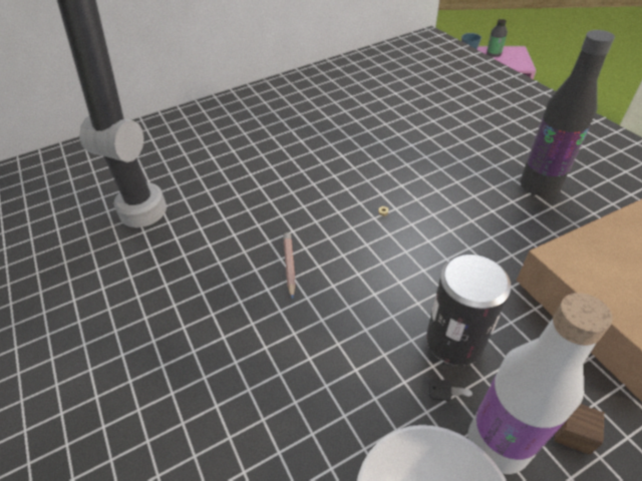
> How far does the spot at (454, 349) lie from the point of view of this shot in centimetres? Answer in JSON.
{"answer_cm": 51.3}
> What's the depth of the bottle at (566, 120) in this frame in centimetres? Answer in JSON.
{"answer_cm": 63.2}
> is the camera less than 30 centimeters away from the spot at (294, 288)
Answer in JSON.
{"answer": false}
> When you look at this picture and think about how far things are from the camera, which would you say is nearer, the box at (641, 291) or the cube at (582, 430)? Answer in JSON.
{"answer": "cube"}
